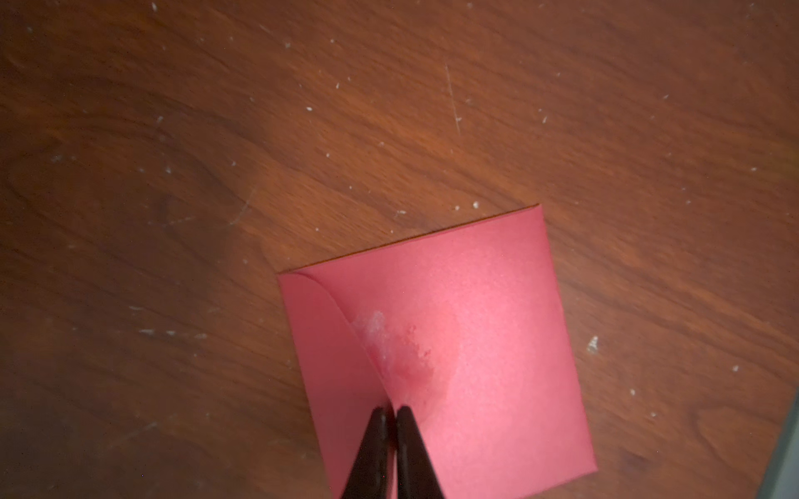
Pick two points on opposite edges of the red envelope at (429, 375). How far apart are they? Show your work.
Physical size ~ 11.0 cm
Edge pixels: (310, 405), (568, 342)
Apparent size = sqrt((568 - 310)**2 + (405 - 342)**2) = 266 px
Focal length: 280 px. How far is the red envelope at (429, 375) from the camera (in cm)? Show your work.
Distance = focal length * physical size / apparent size = 280 * 11.0 / 266 = 11.6 cm
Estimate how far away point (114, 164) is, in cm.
10.5
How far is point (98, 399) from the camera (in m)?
0.106
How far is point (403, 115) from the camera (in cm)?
11.4
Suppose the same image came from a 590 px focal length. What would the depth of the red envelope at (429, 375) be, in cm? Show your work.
Distance = focal length * physical size / apparent size = 590 * 11.0 / 266 = 24.4 cm
